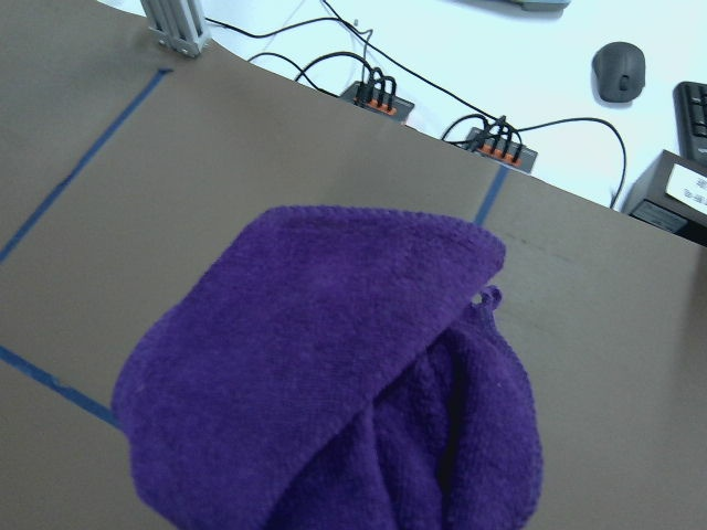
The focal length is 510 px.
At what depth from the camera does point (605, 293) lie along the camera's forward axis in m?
0.49

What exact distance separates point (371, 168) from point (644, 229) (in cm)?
28.5

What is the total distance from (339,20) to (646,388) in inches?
25.62

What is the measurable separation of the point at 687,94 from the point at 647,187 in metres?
0.23

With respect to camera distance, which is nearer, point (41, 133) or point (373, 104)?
point (41, 133)

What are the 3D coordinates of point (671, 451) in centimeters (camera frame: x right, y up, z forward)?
(26.5, -15.8, 42.6)

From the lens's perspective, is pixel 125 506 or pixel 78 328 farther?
pixel 78 328

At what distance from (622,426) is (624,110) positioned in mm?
467

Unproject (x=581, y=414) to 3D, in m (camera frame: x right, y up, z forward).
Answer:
(0.195, -0.130, 0.438)

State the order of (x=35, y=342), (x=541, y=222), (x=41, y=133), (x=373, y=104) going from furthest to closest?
(x=373, y=104), (x=41, y=133), (x=541, y=222), (x=35, y=342)

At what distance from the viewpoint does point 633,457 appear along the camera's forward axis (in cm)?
42.4

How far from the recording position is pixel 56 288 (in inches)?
18.92

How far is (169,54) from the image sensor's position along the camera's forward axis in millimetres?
608

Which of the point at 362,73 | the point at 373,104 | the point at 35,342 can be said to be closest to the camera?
the point at 35,342

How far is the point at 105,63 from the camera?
1.979 feet

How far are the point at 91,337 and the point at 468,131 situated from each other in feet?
1.66

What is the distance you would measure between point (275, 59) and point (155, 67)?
0.20 m

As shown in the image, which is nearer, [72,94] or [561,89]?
[72,94]

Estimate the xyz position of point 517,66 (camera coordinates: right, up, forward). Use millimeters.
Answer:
(236, 285, 741)

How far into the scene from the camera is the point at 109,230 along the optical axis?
20.03 inches

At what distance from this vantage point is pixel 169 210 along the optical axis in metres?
0.52

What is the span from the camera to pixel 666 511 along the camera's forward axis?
406mm

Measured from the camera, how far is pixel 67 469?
413mm
